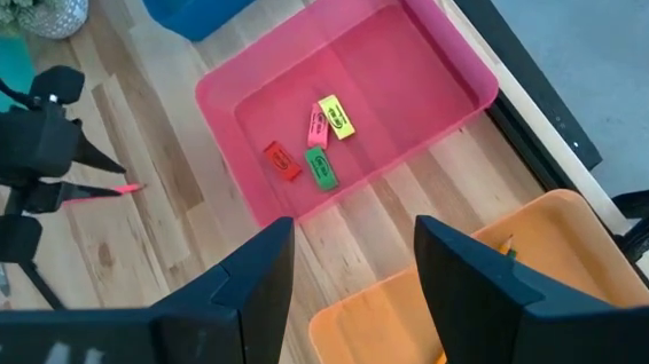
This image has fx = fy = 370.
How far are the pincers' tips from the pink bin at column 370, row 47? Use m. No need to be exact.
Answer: 0.36 m
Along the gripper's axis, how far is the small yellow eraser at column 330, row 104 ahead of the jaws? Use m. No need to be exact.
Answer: 0.31 m
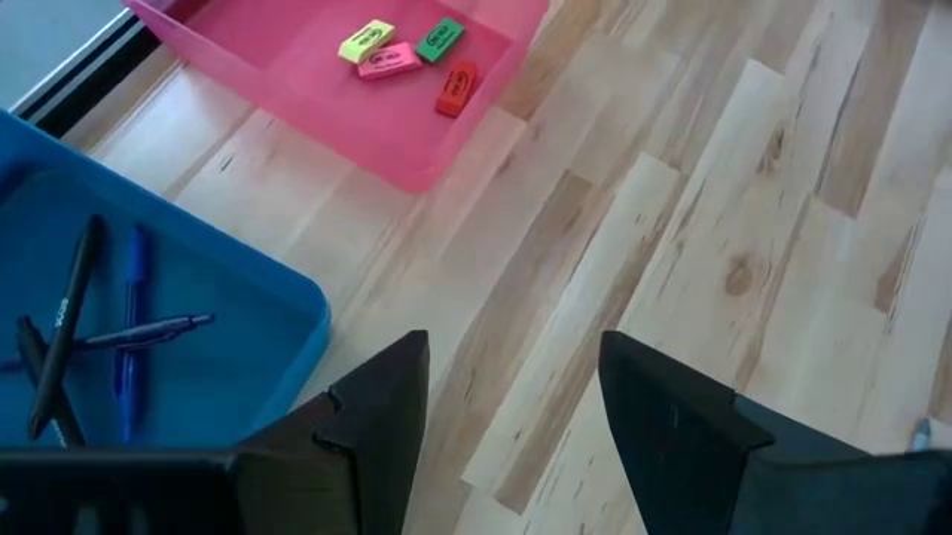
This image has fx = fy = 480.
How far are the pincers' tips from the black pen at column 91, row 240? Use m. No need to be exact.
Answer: 0.34 m
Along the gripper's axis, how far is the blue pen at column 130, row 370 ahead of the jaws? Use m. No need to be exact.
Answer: 0.16 m
